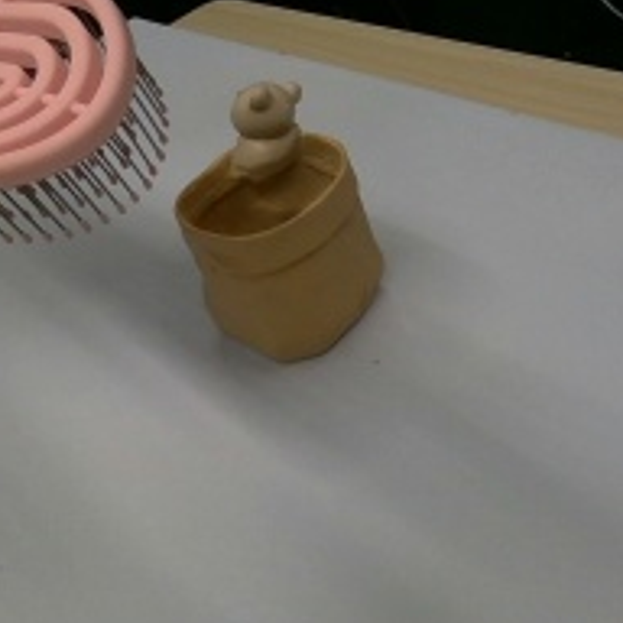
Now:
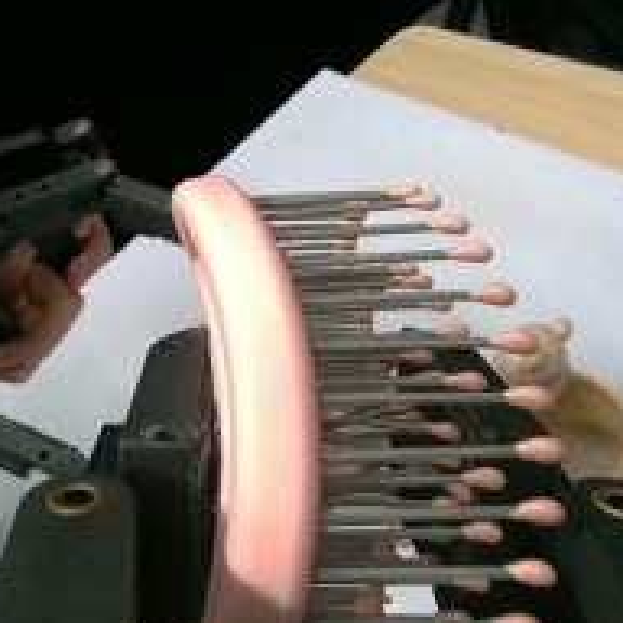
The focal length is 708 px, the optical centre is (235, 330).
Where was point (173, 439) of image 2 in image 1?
moved
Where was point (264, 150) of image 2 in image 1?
hidden
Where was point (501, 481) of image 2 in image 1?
moved
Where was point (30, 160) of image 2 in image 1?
out of view
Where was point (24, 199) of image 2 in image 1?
out of view
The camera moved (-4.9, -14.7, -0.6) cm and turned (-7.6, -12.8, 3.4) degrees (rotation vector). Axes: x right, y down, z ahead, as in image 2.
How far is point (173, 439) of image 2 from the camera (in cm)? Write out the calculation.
In image 1: it moved, so can't triangulate
Estimated depth ≈ 7.4 cm
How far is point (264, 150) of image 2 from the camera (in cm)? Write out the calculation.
In image 1: hidden, so can't triangulate
Estimated depth ≈ 60.4 cm
